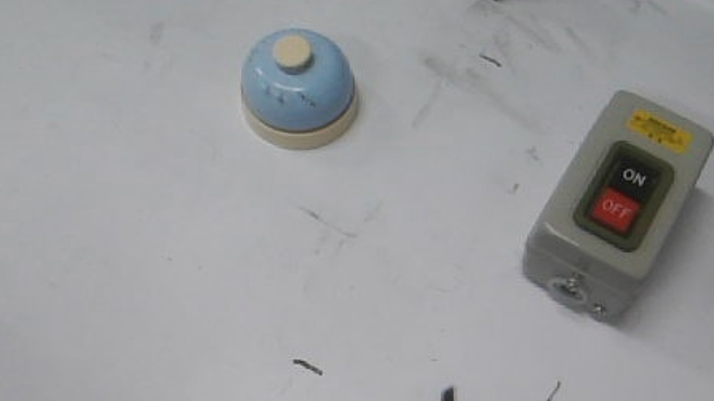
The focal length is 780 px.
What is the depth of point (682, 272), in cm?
41.0
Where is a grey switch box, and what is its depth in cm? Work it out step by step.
Location: (604, 226)
Endpoints: (564, 302), (664, 109)
Apparent span = sqrt((664 - 564)^2 + (302 - 109)^2) = 217 px
Real span ≈ 10.7 cm
Distance from the camera = focal length * real span / apparent span = 780 * 10.7 / 217 = 38.5 cm
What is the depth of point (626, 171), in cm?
36.9
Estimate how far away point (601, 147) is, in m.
0.378
